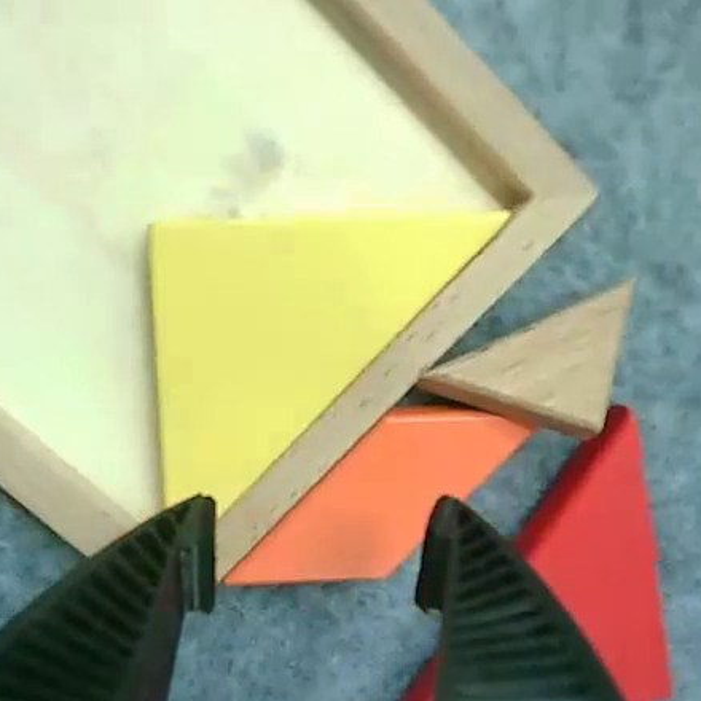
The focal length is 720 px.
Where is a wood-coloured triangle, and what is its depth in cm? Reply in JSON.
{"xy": [547, 375], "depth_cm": 13.8}
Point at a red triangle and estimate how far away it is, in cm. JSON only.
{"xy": [595, 591], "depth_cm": 15.1}
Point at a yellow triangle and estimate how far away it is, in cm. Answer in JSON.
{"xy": [276, 341], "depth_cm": 13.7}
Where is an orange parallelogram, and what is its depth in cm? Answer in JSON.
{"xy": [372, 496], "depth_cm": 14.5}
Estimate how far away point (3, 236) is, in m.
0.136
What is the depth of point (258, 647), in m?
0.158
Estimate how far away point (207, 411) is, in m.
0.139
